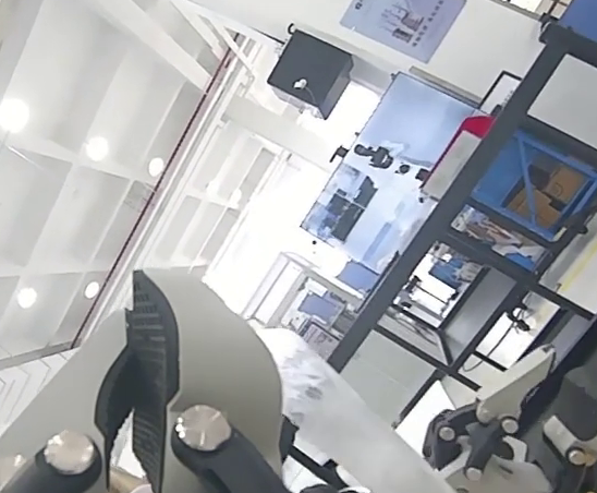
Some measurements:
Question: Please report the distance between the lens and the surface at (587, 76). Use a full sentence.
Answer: Seen from the camera, the surface at (587, 76) lies at a depth of 421.0 cm.

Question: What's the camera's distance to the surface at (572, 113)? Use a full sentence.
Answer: Along the camera's viewing axis, the surface at (572, 113) is 419.0 cm out.

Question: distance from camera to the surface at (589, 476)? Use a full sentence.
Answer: Along the camera's viewing axis, the surface at (589, 476) is 32.1 cm out.

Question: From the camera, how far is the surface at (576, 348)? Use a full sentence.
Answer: Relative to the camera, the surface at (576, 348) sits at a depth of 104.6 cm.

